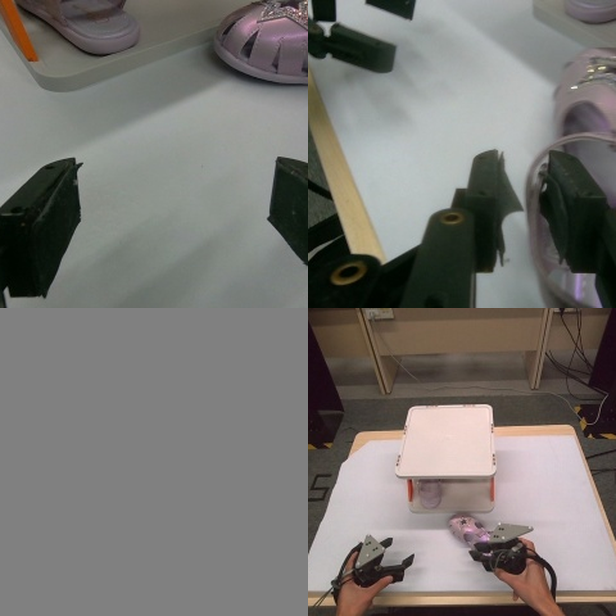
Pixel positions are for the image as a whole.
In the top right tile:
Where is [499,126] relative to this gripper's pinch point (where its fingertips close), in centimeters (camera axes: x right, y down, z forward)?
(0.4, -2.6, 8.7)

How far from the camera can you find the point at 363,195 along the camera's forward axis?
19.3 cm

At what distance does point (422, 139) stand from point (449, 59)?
0.297 feet

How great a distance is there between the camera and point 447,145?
7.86 inches

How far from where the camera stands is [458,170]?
7.31 inches

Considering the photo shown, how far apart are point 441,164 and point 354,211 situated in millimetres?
61

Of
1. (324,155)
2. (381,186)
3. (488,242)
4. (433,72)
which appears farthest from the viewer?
(433,72)

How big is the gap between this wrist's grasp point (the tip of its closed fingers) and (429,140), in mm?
108

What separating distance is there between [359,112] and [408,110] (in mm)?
44

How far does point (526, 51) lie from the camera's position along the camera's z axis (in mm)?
237

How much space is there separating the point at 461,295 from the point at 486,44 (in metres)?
0.245

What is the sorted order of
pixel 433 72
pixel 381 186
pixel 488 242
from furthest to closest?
1. pixel 433 72
2. pixel 381 186
3. pixel 488 242

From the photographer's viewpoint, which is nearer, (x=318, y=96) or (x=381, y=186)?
(x=381, y=186)

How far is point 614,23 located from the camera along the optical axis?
0.217 m

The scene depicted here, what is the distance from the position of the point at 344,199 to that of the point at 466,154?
0.281 feet

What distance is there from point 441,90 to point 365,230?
0.122 meters

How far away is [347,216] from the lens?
18.7 centimetres

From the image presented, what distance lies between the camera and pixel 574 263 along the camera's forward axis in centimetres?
7.6

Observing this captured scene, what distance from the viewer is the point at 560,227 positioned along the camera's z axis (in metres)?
0.082

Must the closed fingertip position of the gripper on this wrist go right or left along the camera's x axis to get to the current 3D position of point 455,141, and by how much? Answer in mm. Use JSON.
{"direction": "left", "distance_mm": 28}

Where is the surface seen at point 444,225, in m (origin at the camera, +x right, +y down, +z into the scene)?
(-0.004, 0.017, 0.067)

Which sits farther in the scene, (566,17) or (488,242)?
(566,17)

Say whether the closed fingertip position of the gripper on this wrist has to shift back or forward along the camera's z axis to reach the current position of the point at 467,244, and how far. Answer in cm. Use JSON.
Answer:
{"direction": "back", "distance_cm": 5.0}

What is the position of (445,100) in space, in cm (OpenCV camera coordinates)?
(-1.2, -4.3, 22.6)

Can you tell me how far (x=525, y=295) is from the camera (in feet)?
0.437

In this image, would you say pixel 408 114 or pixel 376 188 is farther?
pixel 408 114

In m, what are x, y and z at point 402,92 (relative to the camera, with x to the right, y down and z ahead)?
(-0.050, -0.052, 0.245)
